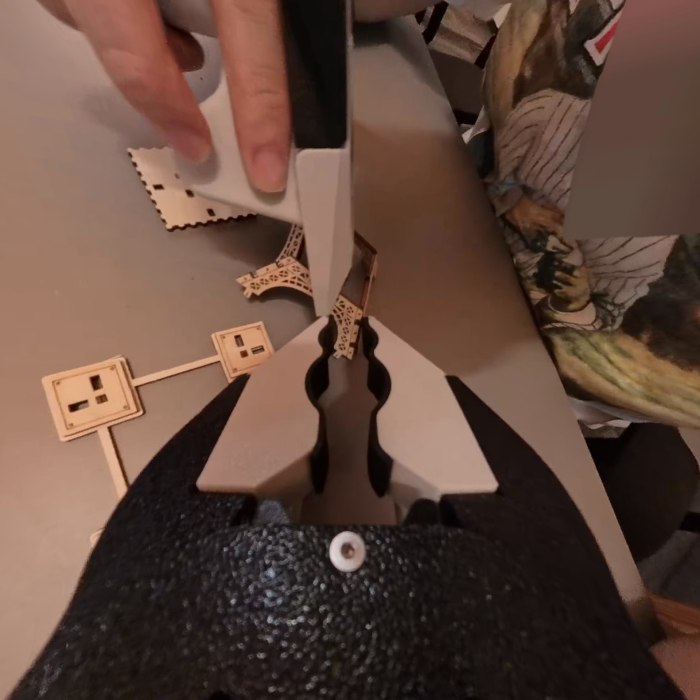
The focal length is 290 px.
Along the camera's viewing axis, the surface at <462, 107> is 38.4 cm out.
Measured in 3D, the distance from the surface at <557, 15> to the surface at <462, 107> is 22.3 cm.
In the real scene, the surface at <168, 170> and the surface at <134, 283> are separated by 6.5 cm, point to point.
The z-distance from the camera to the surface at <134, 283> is 13.1 cm.
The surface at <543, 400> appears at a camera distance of 22.5 cm.
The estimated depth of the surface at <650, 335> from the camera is 19.4 cm.
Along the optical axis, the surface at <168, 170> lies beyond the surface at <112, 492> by 4.3 cm.
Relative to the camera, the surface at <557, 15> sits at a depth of 18.7 cm.
